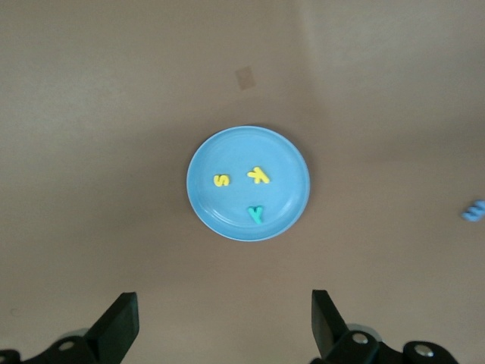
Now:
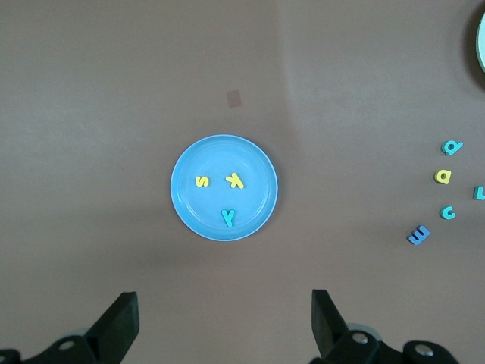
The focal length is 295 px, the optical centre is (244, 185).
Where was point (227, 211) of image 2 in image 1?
[254, 209]
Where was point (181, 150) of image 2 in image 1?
[192, 147]
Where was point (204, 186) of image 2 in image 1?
[224, 184]
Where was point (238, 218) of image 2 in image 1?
[267, 214]
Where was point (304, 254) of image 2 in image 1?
[343, 243]
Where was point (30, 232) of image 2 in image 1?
[54, 249]
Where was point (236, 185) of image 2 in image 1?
[260, 180]
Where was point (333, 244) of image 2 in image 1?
[375, 229]
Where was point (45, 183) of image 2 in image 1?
[55, 199]
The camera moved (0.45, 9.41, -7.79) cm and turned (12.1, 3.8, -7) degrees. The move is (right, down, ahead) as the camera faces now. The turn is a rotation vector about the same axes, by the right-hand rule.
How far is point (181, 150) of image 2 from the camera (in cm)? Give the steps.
Same point in image 1: (192, 147)
Lens distortion: small
Corrected for the turn = (192, 147) rotated by (-12.1, -3.8, 7) degrees = (173, 202)
Disparity in y = 202 - 150 = 52 px
Pixels from centre = 202 - 185 = 17 px
Depth = (focal length * move down - pixels from centre * move ahead) / disparity = (295 * 9.41 - 17 * (-7.79)) / 52 = (2775.95 - (-132.43)) / 52 = 2908.38 / 52 = 55.9 cm
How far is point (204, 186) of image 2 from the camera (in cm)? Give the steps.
Same point in image 1: (224, 184)
Lens distortion: small
Corrected for the turn = (224, 184) rotated by (-12.1, -3.8, 7) degrees = (200, 244)
Disparity in y = 244 - 186 = 58 px
Pixels from centre = 244 - 185 = 59 px
Depth = (focal length * move down - pixels from centre * move ahead) / disparity = (295 * 9.41 - 59 * (-7.79)) / 58 = (2775.95 - (-459.61)) / 58 = 3235.56 / 58 = 55.8 cm
